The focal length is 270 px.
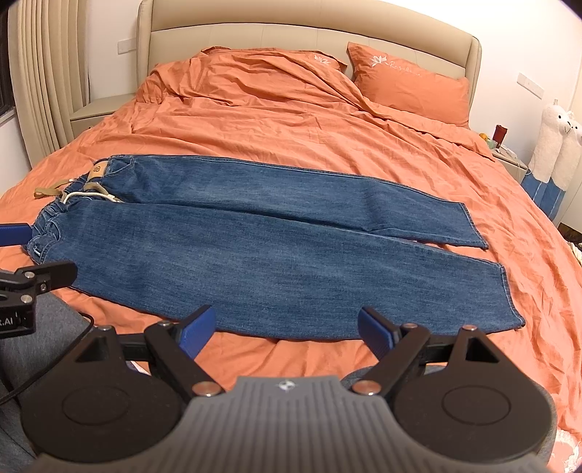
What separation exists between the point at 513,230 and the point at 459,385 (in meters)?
0.75

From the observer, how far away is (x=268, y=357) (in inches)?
12.31

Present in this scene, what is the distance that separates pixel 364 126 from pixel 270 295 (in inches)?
27.60

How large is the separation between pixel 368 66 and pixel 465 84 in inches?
23.00

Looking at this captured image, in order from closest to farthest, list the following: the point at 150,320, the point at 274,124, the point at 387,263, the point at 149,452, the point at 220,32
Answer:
the point at 149,452 → the point at 150,320 → the point at 387,263 → the point at 274,124 → the point at 220,32

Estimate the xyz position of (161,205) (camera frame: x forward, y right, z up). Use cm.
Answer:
(43.4, -22.5, 7.3)

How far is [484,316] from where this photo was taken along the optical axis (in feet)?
1.23

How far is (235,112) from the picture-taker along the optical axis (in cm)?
79.6

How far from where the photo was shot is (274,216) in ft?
1.57

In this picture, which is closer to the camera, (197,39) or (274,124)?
(274,124)

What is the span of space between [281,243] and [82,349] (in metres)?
0.37

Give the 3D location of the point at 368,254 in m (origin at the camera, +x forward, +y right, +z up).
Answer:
(0.436, 0.131, -0.014)

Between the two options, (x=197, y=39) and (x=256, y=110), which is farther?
(x=197, y=39)

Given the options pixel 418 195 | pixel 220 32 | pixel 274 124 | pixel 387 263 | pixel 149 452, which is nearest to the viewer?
pixel 149 452

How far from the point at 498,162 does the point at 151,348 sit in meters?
1.43

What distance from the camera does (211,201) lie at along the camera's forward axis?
1.607 ft

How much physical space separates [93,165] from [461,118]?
59.52 inches

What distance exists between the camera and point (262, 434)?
0.138ft

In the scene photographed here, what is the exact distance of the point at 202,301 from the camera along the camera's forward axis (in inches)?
13.46

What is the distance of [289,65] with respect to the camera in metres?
0.93

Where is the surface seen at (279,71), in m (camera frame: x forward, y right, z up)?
(0.933, -0.040, 0.712)

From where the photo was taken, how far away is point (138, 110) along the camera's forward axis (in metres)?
0.83

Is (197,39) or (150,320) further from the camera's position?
(197,39)
